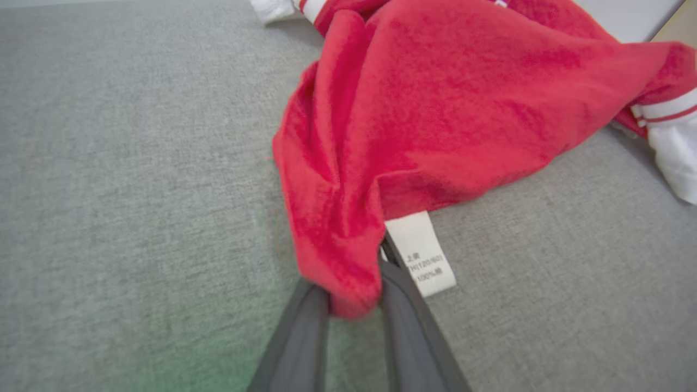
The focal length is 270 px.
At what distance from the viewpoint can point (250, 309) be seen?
0.273 feet

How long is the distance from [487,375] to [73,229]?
146 mm

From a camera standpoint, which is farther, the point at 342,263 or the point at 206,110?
the point at 206,110

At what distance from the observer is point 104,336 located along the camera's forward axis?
0.073 m

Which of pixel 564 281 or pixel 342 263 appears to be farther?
pixel 564 281

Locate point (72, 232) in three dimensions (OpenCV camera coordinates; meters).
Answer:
(-0.092, 0.015, 0.085)

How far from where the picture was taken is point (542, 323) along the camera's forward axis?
9.7 centimetres

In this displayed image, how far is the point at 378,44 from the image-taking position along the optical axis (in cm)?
10.9

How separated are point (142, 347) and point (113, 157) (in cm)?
7.4

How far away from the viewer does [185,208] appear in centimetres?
9.6

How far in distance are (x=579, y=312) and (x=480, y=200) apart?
2.28 inches

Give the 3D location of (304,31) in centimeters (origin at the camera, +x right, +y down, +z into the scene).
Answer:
(-2.9, -10.5, 17.7)

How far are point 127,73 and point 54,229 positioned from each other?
0.087 m

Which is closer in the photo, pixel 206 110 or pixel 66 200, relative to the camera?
pixel 66 200

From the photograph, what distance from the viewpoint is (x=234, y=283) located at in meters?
0.086

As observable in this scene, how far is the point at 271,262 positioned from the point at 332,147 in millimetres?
46

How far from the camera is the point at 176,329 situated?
0.077 meters

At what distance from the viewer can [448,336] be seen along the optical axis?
0.089 meters

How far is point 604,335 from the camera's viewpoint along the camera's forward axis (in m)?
0.099

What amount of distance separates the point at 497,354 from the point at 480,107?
101 mm

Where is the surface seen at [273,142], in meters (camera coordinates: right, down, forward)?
(-0.032, -0.020, 0.115)
